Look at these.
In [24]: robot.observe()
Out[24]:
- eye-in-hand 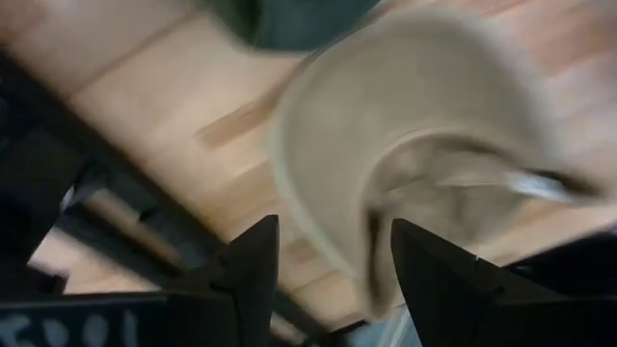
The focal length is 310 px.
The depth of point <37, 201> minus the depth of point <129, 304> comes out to 10.5 cm.
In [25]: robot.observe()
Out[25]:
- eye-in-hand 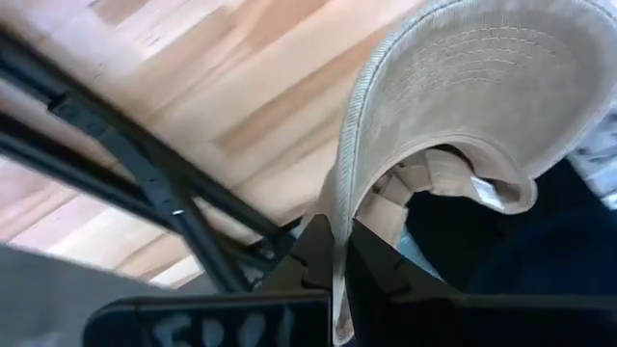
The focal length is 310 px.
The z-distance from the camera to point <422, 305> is 4.8 cm.
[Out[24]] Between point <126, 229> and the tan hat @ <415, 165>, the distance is 21.7 cm.
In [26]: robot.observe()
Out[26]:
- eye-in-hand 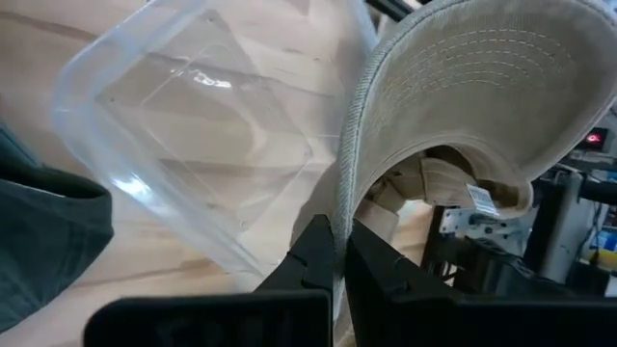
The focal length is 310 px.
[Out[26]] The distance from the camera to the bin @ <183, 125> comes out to 30.0 cm.
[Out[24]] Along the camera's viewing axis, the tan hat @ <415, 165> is 23.2 cm out.
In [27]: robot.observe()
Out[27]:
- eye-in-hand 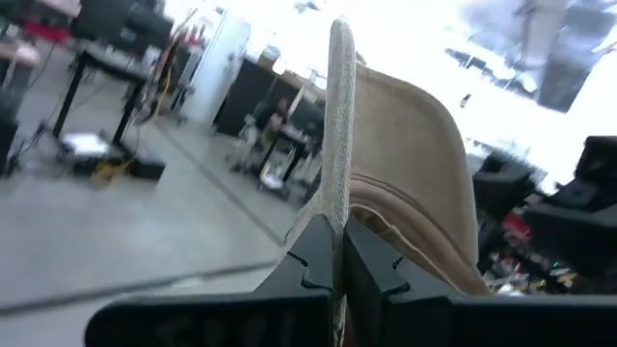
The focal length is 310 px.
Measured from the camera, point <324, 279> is 6.5 cm away.
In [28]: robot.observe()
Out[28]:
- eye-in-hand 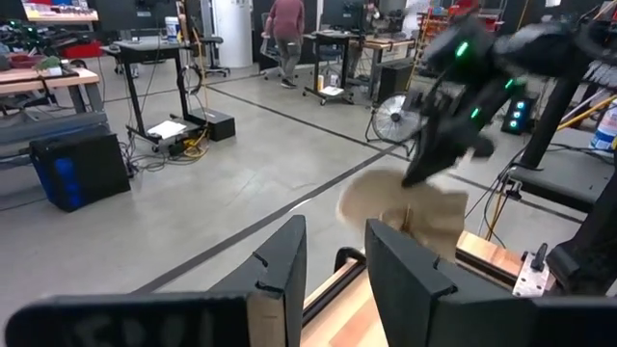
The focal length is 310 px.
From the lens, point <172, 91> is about 427.9 cm away.
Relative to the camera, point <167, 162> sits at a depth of 285.0 cm.
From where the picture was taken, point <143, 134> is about 301.3 cm away.
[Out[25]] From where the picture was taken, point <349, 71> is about 28.6 cm away.
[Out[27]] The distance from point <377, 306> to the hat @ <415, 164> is 11.0 cm.
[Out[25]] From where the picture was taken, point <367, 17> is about 25.4 cm away.
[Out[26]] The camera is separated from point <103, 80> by 25.2 cm.
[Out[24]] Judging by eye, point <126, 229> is 22.5 cm from the camera.
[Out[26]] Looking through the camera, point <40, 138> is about 23.5 cm away.
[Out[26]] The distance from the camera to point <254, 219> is 37.4 cm.
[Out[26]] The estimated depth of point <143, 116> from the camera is 27.6 cm.
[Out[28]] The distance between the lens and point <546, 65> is 38.8 cm.
